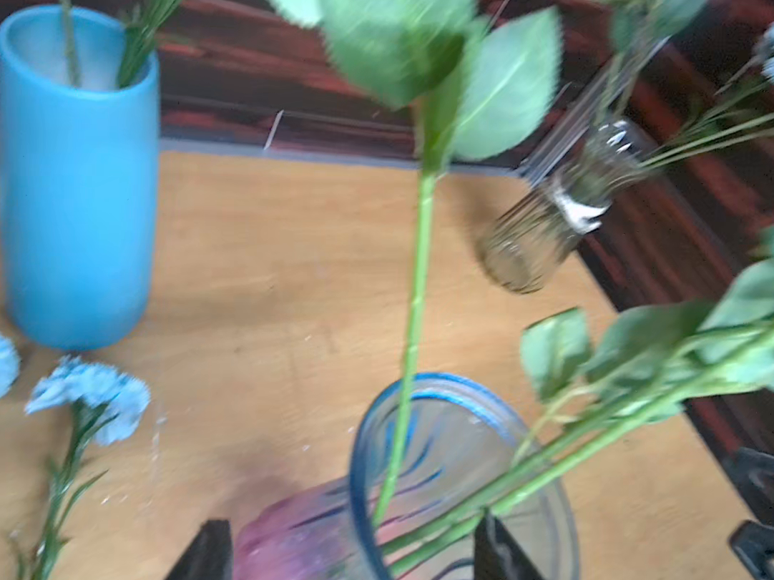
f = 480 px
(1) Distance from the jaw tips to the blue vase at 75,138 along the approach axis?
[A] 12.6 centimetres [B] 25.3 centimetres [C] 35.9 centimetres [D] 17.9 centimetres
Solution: [D] 17.9 centimetres
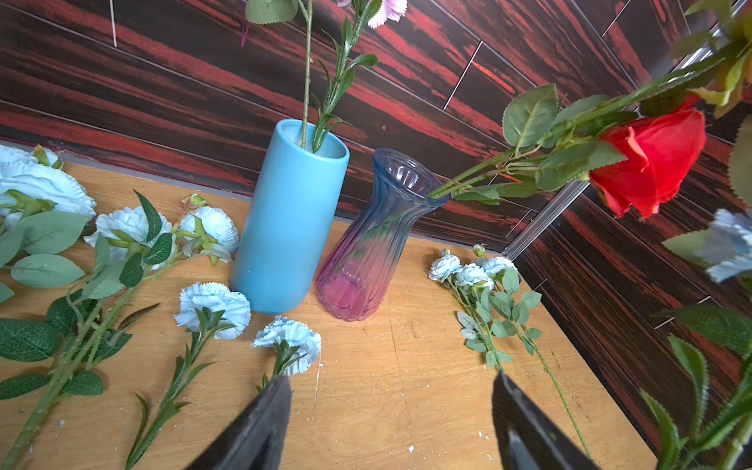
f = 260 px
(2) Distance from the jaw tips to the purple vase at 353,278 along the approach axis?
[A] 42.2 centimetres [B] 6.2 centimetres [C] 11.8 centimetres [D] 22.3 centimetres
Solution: [D] 22.3 centimetres
